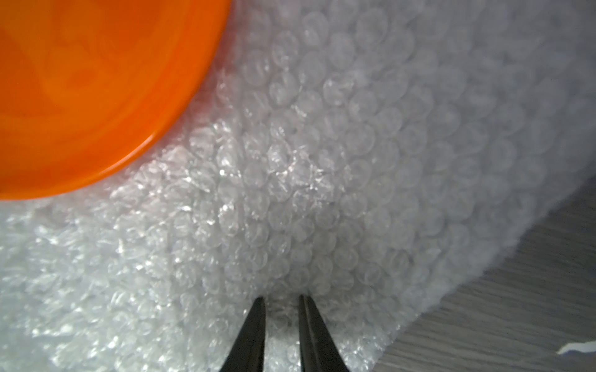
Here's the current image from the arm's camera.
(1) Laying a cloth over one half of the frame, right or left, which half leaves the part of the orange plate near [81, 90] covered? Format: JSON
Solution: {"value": "left"}
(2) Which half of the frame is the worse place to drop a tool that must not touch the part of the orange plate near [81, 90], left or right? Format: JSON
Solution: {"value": "left"}
